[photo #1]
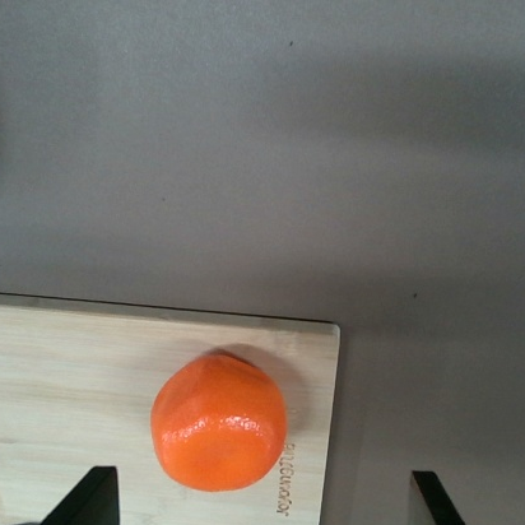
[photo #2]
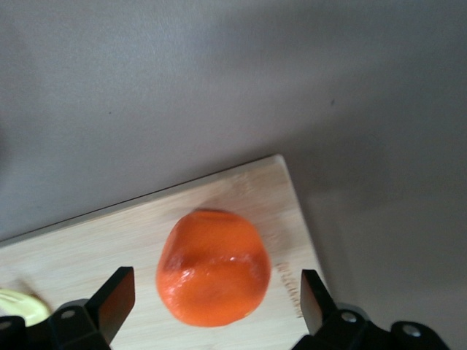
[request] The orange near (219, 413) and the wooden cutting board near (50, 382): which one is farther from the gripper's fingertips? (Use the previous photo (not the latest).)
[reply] the wooden cutting board
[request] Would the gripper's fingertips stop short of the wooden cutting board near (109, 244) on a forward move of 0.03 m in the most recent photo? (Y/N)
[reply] Y
